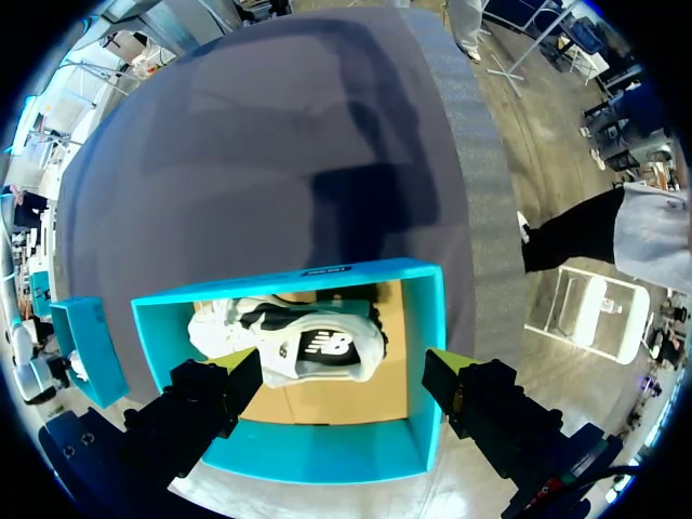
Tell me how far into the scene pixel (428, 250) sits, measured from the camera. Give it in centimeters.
32.4 centimeters.
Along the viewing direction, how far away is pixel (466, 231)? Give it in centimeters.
32.1 centimeters.
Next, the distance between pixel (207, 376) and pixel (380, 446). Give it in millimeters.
348 millimeters.
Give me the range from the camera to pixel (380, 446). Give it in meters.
0.280 meters.
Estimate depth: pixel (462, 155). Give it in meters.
0.313 meters.
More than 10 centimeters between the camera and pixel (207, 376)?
No.
